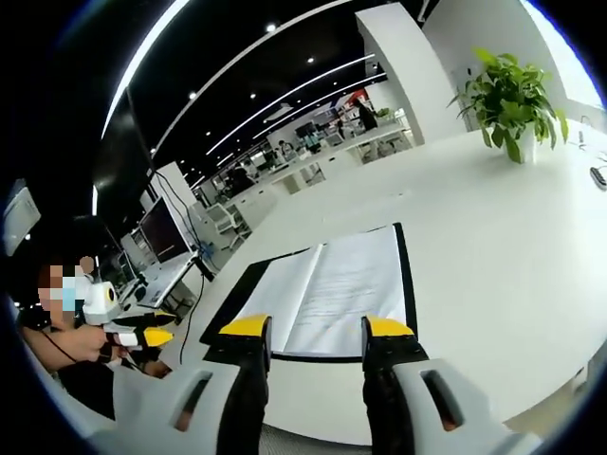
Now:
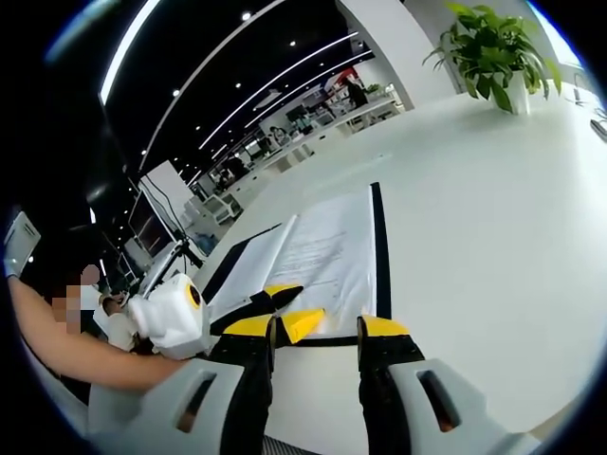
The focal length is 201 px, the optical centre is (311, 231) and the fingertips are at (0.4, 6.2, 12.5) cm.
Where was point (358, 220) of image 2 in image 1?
[385, 257]
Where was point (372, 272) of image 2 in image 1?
[401, 305]
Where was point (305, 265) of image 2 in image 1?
[340, 294]
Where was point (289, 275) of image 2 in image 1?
[325, 301]
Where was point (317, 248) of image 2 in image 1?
[350, 279]
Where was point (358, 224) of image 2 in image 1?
[386, 261]
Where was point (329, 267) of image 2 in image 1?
[364, 298]
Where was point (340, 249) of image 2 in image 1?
[372, 283]
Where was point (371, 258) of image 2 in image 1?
[400, 293]
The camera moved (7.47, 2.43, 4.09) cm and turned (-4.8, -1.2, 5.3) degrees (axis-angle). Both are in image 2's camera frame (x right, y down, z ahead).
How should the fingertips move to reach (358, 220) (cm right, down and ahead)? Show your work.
Match in image 1: (385, 257)
Lens distortion: too large to triangulate
Estimated depth: about 31.1 cm
Right of the camera: about 7.4 cm
Down from the camera: about -1.8 cm
From the fingertips = (right, down, depth) - fingertips = (7.4, -1.8, 31.1) - (0.4, 6.2, 12.5) = (7.0, -8.0, 18.6) cm
Would closing now pinch that exact spot? no
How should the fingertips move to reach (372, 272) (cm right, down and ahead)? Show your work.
Match in image 1: (401, 305)
Lens distortion: too large to triangulate
Estimated depth: about 21.3 cm
Right of the camera: about 6.8 cm
Down from the camera: about 4.5 cm
From the fingertips = (right, down, depth) - fingertips = (6.8, 4.5, 21.3) - (0.4, 6.2, 12.5) = (6.4, -1.7, 8.8) cm
Would closing now pinch that exact spot? no
